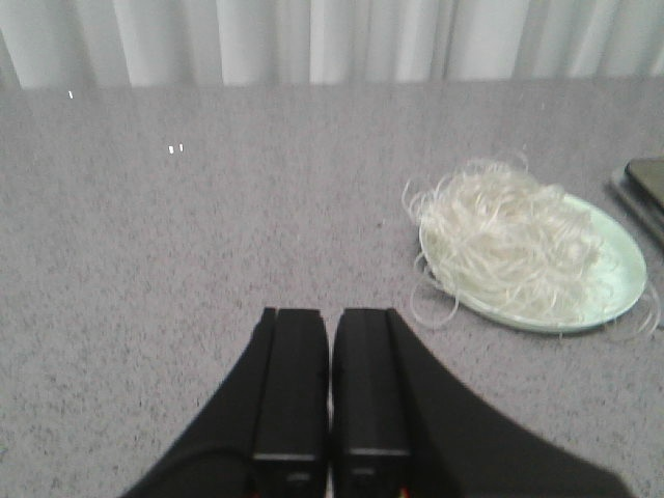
Question: Pick the nearer of the plate at pixel 623,272 and point 123,454.
Answer: point 123,454

Question: For this image, determine the depth of point 245,448.
Answer: ~70 millimetres

Question: Find the depth of point 49,406.
Answer: ~344 millimetres

Question: Measure how far point 457,251 and the plate at pixel 623,272 are from each other.
Answer: ~144 millimetres

Question: Tell me the distance between the camera and point 457,251.
Answer: ~407 millimetres

Question: How much distance separates the camera from point 644,49?
Answer: ~774 millimetres

